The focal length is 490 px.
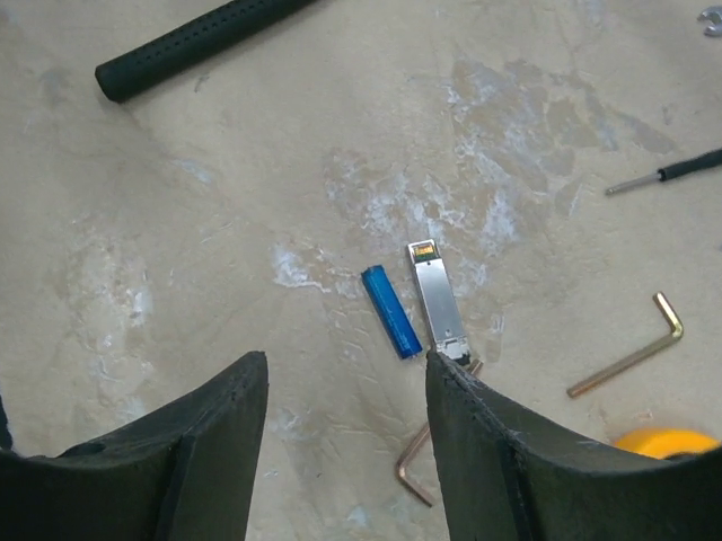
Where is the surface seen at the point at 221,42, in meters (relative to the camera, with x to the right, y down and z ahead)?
(-0.071, -0.116, 0.248)

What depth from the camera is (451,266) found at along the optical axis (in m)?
0.227

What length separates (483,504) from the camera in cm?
8.0

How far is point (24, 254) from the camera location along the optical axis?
229 millimetres

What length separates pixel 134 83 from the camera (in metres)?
0.241

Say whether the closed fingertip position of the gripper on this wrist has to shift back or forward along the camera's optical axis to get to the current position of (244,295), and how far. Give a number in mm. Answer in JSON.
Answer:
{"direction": "forward", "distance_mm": 76}

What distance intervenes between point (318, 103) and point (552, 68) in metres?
0.121

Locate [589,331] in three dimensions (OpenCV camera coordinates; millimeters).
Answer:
(102, 28, 220)

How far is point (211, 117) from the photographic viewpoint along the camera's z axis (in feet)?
0.810

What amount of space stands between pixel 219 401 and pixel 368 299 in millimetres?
132

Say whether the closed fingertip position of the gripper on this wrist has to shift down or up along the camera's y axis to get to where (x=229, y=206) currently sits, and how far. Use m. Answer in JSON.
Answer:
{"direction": "up", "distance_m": 0.059}

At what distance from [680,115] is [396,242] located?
0.158 meters

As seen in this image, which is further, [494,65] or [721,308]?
[494,65]

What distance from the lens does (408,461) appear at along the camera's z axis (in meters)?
0.205

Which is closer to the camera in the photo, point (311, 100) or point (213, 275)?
point (213, 275)

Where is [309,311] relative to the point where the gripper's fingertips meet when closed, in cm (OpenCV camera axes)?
(-1.8, -0.9, 7.4)

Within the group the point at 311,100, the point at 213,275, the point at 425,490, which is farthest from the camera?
the point at 311,100

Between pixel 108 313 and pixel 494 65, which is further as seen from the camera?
pixel 494 65

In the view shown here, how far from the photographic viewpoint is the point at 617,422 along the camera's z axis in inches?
8.26

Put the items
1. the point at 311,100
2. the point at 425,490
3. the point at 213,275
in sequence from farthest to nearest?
1. the point at 311,100
2. the point at 213,275
3. the point at 425,490

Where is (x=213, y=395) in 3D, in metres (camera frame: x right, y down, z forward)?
(-0.030, 0.026, 0.100)

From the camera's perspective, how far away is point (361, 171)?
9.42 inches

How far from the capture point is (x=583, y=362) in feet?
0.710

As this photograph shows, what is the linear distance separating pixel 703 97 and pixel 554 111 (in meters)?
0.077

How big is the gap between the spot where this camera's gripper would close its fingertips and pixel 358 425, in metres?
0.073

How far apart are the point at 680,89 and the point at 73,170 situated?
0.308 m

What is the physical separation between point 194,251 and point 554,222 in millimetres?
170
